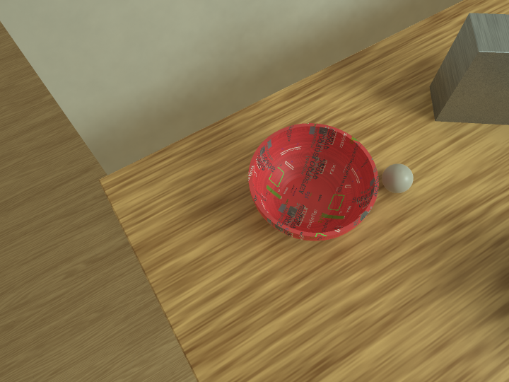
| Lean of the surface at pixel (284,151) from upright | 31° |
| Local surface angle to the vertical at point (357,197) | 36° |
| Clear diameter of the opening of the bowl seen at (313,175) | 14.8 cm |
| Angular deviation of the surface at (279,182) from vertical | 52° |
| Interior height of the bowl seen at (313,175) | 6.4 cm |
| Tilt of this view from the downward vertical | 27° |
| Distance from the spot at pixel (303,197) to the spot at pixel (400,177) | 12.8 cm |
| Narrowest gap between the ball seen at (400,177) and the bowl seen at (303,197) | 3.2 cm |
